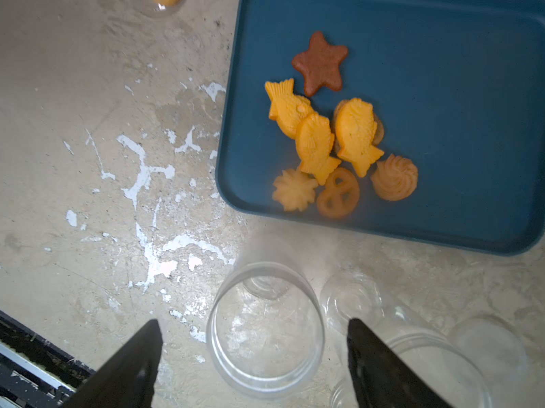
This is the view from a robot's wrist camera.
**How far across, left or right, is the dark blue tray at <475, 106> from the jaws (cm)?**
right 21.2 cm

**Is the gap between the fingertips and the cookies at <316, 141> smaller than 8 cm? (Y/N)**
N

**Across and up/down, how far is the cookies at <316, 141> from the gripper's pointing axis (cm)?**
right 5.4 cm, then up 4.3 cm

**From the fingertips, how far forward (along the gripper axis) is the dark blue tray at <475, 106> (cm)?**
17.4 cm

